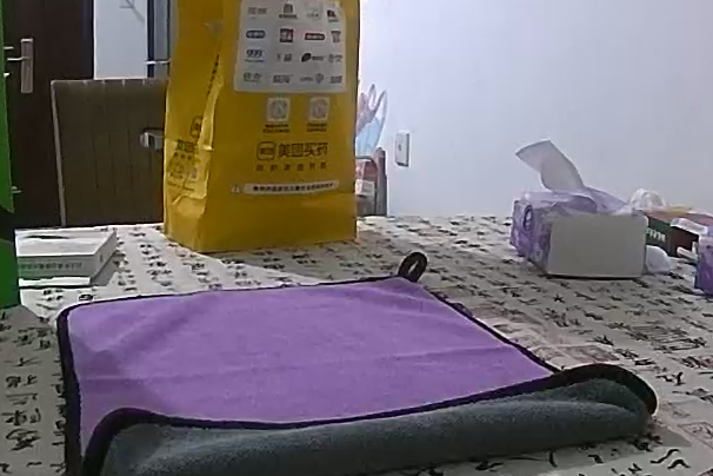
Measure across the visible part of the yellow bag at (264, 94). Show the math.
Actual span ≈ 19.1 cm
Opposite edges: (168, 92), (355, 97)
Span in the image = √((355 − 168)² + (97 − 92)²) = 187 px
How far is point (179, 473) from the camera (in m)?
0.366
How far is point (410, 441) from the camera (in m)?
0.402
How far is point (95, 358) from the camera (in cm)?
52.9
